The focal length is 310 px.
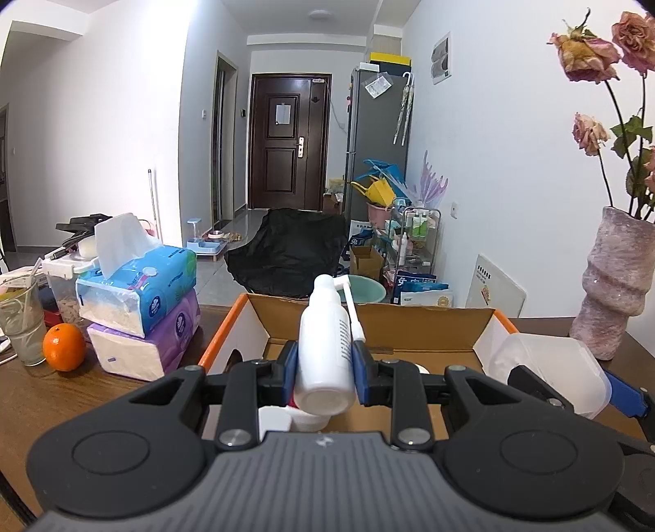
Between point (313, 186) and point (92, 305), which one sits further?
point (313, 186)

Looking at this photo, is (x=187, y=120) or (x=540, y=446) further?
(x=187, y=120)

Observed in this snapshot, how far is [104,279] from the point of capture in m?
0.255

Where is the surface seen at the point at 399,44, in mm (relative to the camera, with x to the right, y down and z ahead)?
(836, -2604, 2709)

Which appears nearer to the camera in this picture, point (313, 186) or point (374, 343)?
point (374, 343)

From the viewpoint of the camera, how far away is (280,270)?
153.5 cm

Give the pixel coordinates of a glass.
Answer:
(23,323)

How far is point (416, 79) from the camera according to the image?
228.1cm

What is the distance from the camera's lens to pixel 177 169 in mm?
2237

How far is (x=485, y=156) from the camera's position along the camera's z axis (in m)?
1.261

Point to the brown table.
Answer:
(62,393)

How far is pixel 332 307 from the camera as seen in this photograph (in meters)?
0.163

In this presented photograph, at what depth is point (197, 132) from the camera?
2531mm

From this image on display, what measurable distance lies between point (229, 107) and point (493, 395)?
4094 mm

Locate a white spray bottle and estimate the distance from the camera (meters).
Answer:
[324,348], 0.136 meters

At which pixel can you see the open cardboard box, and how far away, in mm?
[381, 327], 374 mm

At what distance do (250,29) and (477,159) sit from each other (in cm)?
372.1

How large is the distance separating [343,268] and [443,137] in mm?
1241

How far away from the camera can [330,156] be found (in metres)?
4.281

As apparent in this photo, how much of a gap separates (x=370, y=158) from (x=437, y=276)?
140.2 centimetres

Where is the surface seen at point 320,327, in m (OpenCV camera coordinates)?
(-0.003, 0.027, 0.147)
